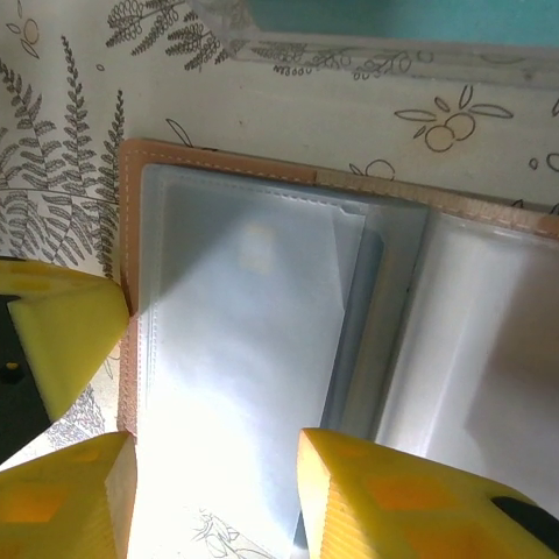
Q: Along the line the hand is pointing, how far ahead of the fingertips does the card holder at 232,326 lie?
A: Approx. 2.5 centimeters.
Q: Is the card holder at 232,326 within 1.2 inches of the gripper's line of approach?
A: Yes.
